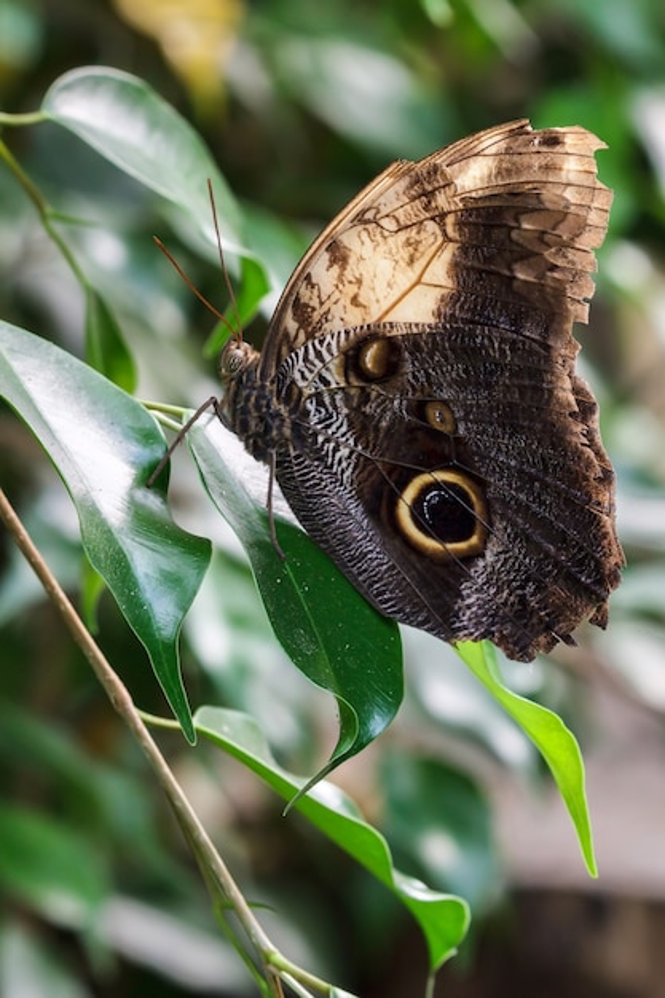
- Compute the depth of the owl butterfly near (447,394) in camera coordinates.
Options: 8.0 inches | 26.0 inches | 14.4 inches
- 14.4 inches
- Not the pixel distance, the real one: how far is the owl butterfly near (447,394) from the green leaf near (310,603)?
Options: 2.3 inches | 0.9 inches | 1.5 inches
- 2.3 inches
